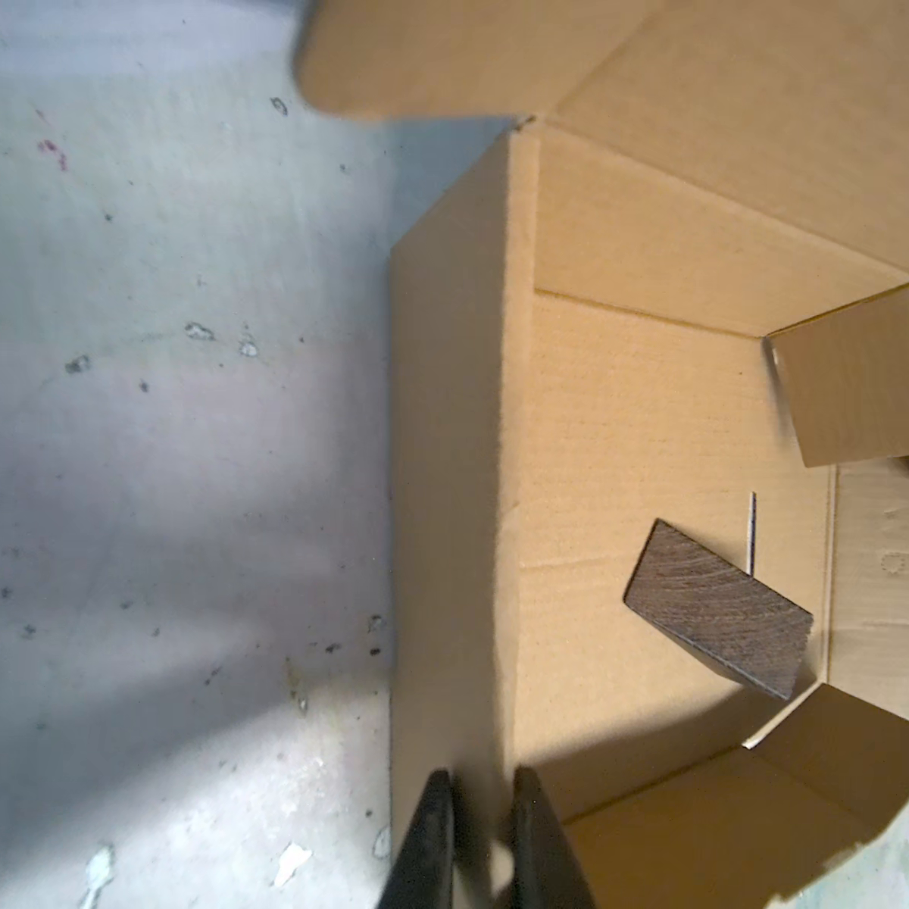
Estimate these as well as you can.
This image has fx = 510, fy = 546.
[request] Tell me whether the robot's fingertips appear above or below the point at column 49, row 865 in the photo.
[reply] Above
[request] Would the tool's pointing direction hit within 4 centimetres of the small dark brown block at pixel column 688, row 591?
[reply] No
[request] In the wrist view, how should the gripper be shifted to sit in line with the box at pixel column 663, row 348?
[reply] Right by 5.9 centimetres / up by 5.5 centimetres
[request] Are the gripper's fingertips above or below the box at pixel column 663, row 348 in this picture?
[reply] Below
